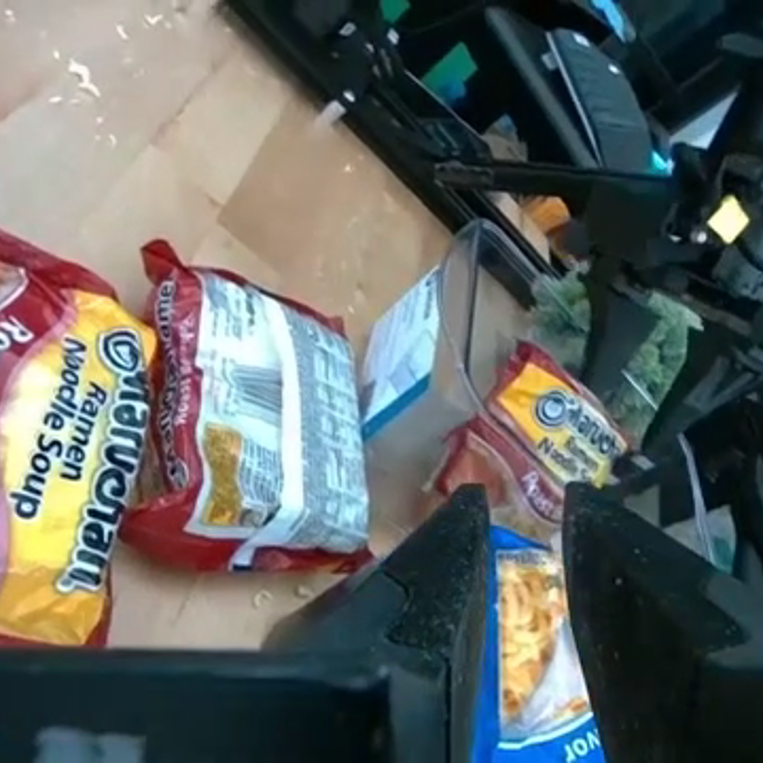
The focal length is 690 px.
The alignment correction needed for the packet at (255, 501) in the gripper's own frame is 8 cm to the left and 7 cm down.
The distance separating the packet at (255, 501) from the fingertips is 17 cm.
